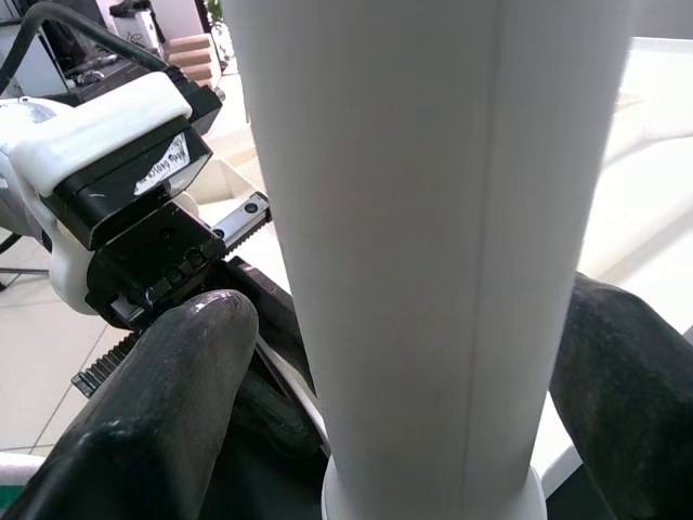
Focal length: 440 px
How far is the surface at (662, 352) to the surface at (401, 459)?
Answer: roughly 43 mm
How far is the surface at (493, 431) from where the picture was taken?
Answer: roughly 70 mm
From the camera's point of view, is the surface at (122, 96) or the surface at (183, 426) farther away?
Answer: the surface at (122, 96)
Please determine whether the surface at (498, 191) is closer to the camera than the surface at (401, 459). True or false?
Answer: true
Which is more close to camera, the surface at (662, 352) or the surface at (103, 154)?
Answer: the surface at (662, 352)
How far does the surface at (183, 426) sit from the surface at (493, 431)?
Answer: roughly 47 mm
